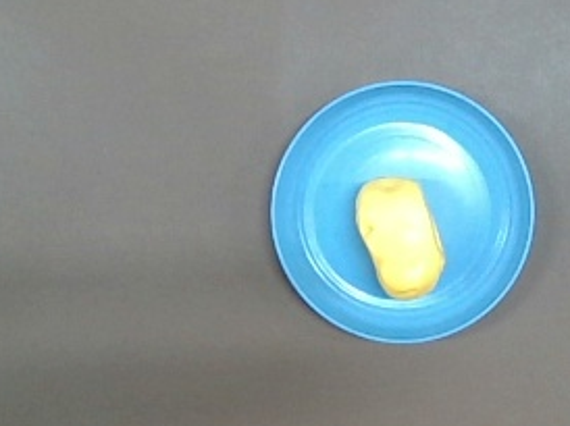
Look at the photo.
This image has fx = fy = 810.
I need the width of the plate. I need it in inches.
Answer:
roughly 7.8 inches
